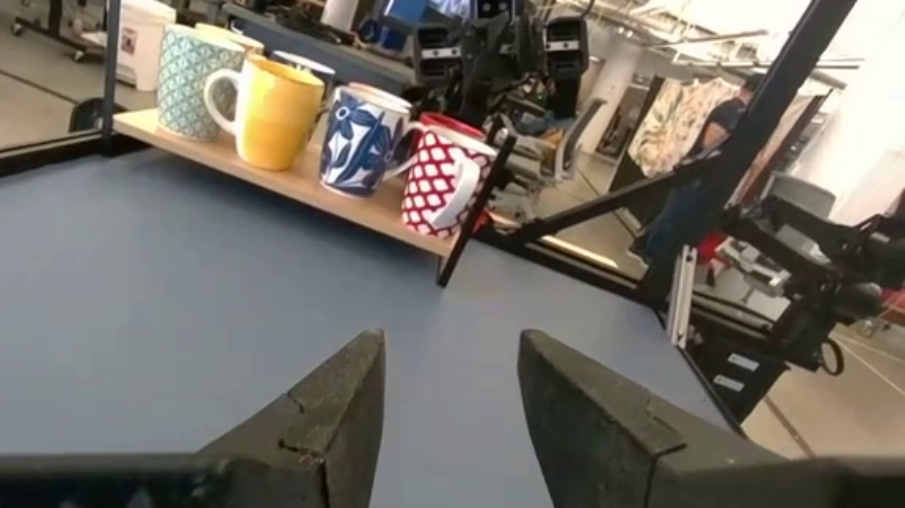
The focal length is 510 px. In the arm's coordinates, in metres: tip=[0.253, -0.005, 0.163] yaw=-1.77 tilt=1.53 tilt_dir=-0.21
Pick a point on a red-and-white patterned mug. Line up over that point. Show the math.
Red-and-white patterned mug: at (450, 162)
Where the gripper would land: below the image
Offset right in the image ≈ 0.043 m
Offset up in the image ≈ 0.415 m
Image right, in the arm's axes = (cos(yaw), sin(yaw)) = (cos(-1.77), sin(-1.77)) = (-0.198, -0.980)
Image up, in the arm's axes = (-sin(yaw), cos(yaw)) = (0.980, -0.198)
Move = offset right × image right + offset up × image up = 0.043 × (-0.198, -0.980) + 0.415 × (0.980, -0.198) = (0.398, -0.124) m
New position = tip + move = (0.253, -0.005) + (0.398, -0.124) = (0.651, -0.129) m
Distance to move = √(0.398² + (-0.124)²) = 0.417 m
Lined up before moving (within 0.02 m)? 0.417 ≥ 0.02, so no
